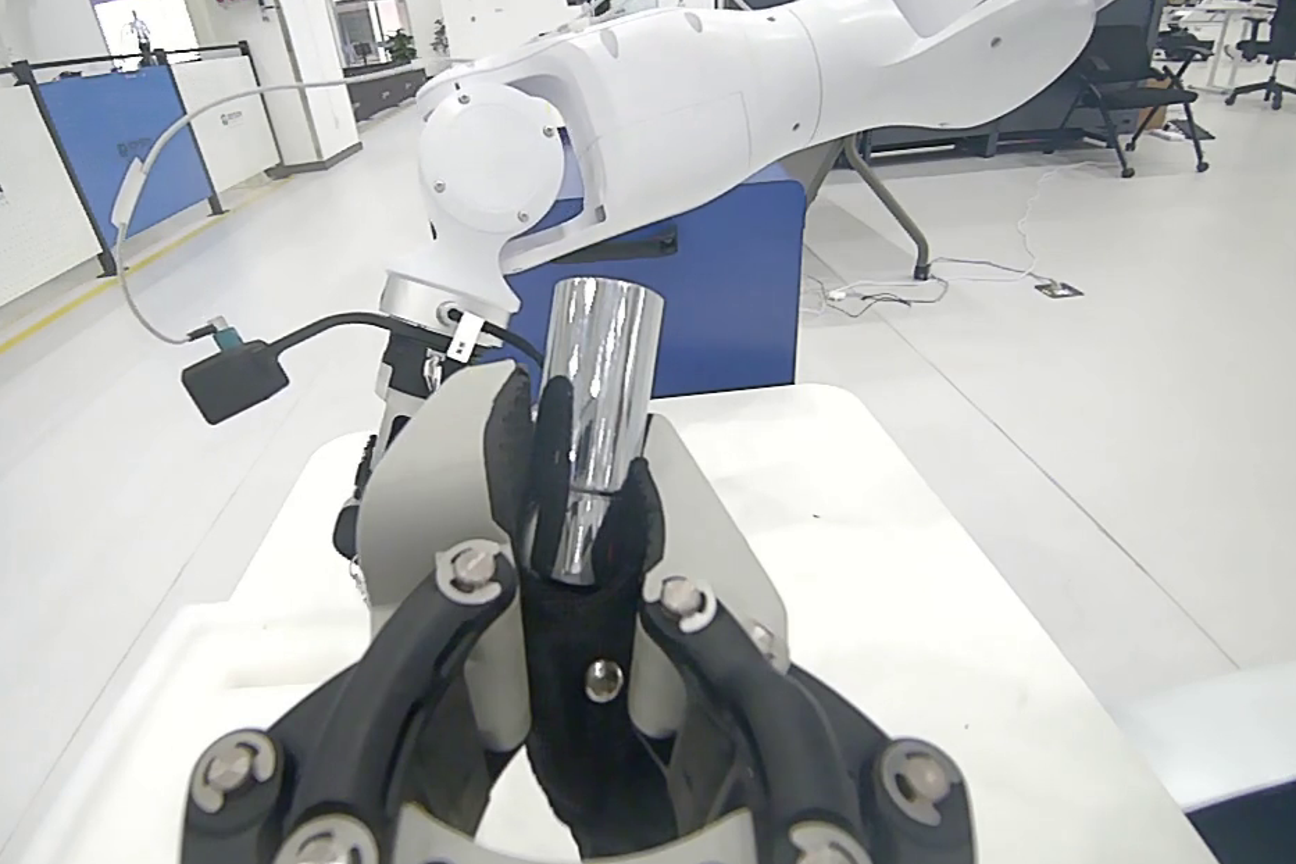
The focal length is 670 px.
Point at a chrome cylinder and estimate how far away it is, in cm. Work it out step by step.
Position in the image: (597, 407)
Endpoints: (569, 581), (611, 279)
Span in the image = sqrt((611 - 569)^2 + (581 - 279)^2) = 305 px
True span ≈ 5.6 cm
Distance = focal length * true span / span in the image = 670 * 5.6 / 305 = 12.3 cm
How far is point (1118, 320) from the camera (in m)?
2.127
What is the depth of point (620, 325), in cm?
12.6
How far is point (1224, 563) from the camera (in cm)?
124.0
